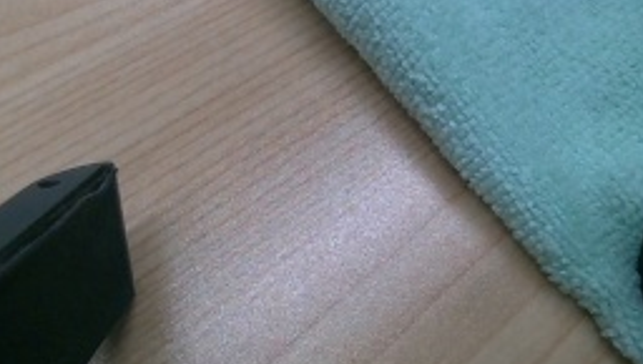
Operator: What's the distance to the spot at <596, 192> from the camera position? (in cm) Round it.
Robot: About 9 cm
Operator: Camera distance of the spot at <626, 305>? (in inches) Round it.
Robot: About 3 in
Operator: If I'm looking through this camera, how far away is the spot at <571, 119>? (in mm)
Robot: About 98 mm
